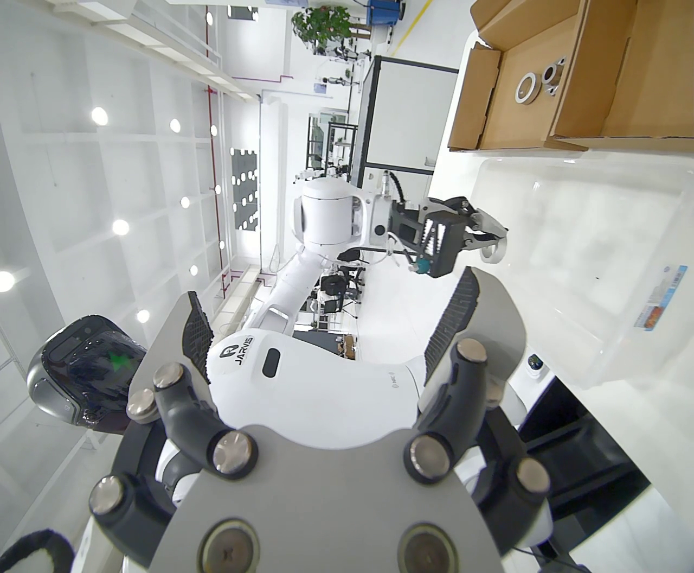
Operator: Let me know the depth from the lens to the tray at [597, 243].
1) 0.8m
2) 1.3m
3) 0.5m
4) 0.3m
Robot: 4) 0.3m
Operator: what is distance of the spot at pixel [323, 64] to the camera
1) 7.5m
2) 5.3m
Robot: 2) 5.3m
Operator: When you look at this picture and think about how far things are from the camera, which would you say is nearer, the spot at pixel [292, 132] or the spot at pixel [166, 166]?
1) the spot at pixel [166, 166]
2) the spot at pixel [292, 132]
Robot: 1) the spot at pixel [166, 166]
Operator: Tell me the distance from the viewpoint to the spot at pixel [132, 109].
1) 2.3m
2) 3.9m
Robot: 2) 3.9m
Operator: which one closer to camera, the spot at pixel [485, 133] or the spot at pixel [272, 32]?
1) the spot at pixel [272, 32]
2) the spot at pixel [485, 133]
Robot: 2) the spot at pixel [485, 133]
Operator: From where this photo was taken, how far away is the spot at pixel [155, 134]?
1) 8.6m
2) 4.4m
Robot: 2) 4.4m
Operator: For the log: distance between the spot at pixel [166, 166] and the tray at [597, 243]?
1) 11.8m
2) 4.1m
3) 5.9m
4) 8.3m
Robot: 3) 5.9m
